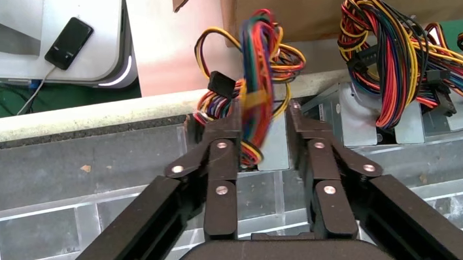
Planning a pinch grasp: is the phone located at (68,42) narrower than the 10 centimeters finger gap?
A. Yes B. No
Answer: A.
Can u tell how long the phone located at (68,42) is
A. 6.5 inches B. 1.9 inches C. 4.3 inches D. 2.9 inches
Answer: A.
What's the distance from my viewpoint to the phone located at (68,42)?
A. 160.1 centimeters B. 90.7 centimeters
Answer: B.
